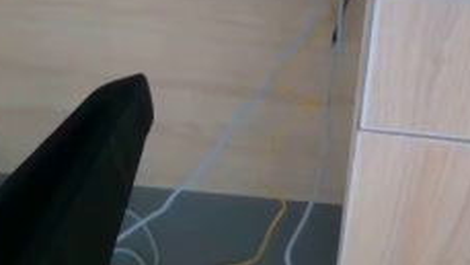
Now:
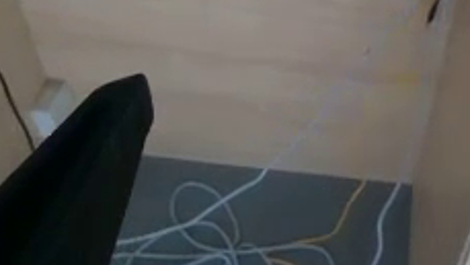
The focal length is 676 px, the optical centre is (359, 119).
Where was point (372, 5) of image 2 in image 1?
[272, 26]
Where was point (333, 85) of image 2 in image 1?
[245, 107]
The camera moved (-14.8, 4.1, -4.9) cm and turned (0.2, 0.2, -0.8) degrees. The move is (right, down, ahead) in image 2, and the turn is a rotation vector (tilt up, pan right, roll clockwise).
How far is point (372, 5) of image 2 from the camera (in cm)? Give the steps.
In image 1: (272, 26)
Lens distortion: small
With the camera's turn undone = (272, 26) rotated by (-0.2, -0.2, 0.8) degrees = (271, 27)
Parallax in x = 271 - 372 = -101 px
Pixels from centre = 271 - 359 = -88 px
Depth = (focal length · move right - pixels from centre · move ahead) / parallax = (676 · (-14.8) - (-88) · (-4.9)) / (-101) = (-10004.8 - 431.2) / (-101) = -10436 / (-101) = 103.3 cm
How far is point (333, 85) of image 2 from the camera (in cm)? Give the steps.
In image 1: (245, 107)
Lens distortion: small
With the camera's turn undone = (245, 107) rotated by (-0.2, -0.2, 0.8) degrees = (243, 108)
Parallax in x = 243 - 333 = -90 px
Pixels from centre = 243 - 359 = -116 px
Depth = (focal length · move right - pixels from centre · move ahead) / parallax = (676 · (-14.8) - (-116) · (-4.9)) / (-90) = (-10004.8 - 568.4) / (-90) = -10573.2 / (-90) = 117.5 cm
